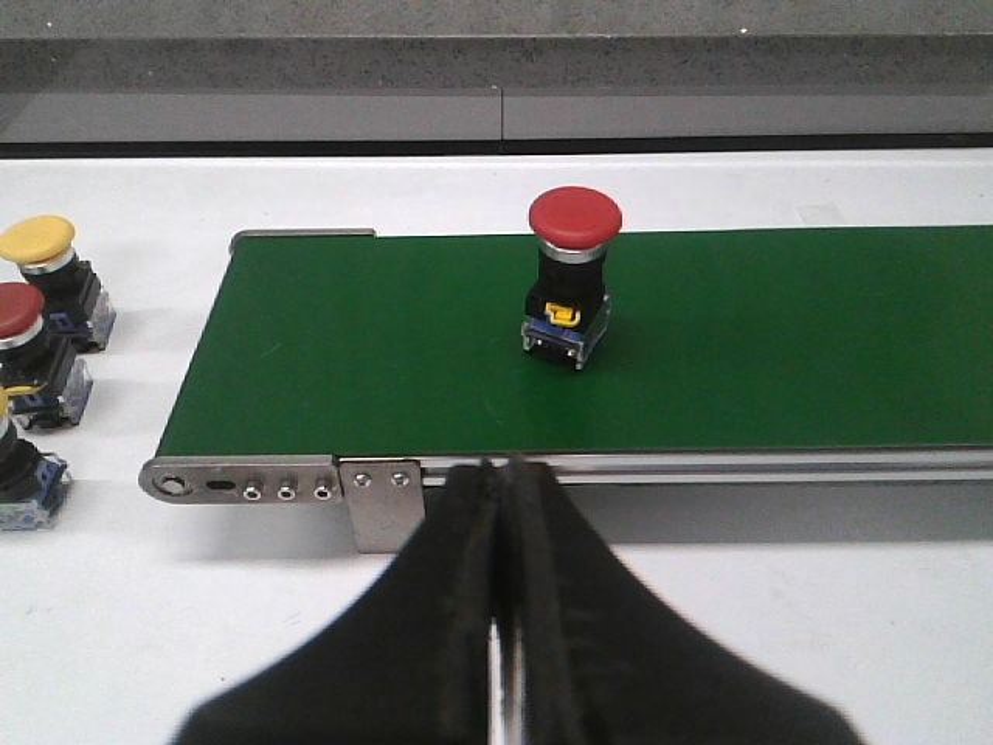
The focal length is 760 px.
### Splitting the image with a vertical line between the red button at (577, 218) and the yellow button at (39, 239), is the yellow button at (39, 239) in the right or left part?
Left

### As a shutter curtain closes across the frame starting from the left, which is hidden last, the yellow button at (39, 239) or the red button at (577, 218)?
The red button

